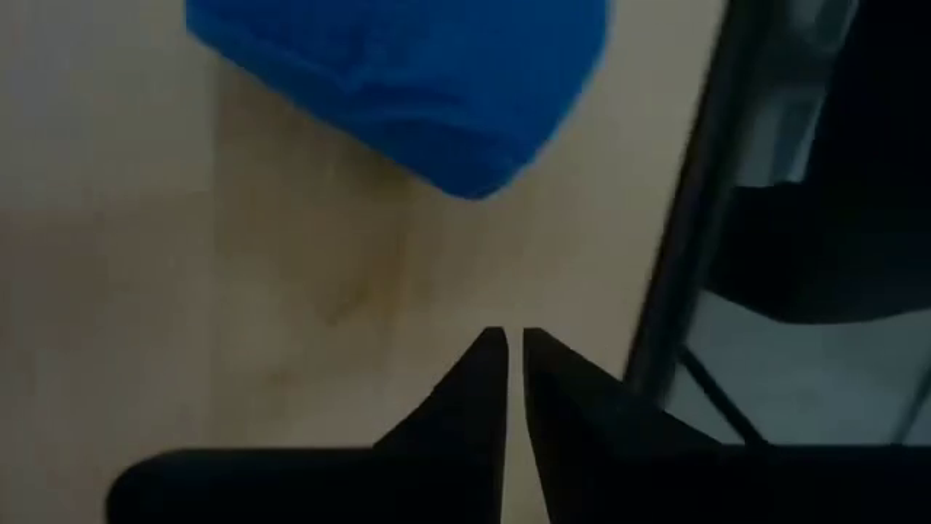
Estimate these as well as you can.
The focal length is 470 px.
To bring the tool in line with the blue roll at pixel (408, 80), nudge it left.
